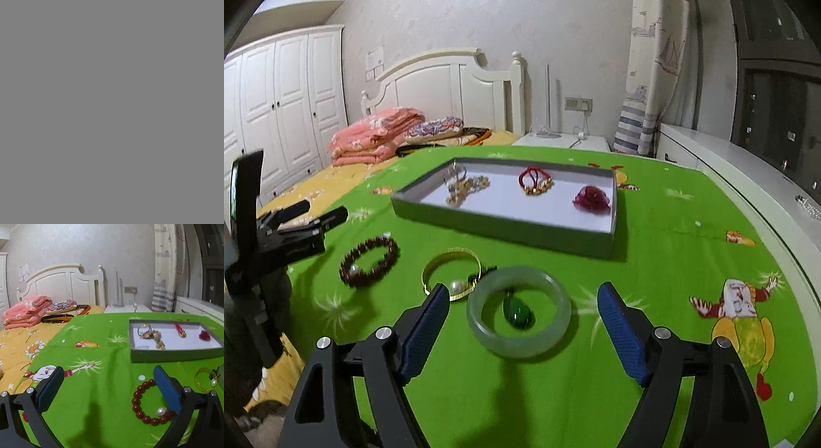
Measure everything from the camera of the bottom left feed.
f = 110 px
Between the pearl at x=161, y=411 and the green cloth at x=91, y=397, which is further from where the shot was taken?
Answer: the green cloth
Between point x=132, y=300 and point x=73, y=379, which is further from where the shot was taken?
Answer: point x=132, y=300
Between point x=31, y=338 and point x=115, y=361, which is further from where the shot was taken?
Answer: point x=31, y=338
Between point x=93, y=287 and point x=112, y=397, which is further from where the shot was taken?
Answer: point x=93, y=287
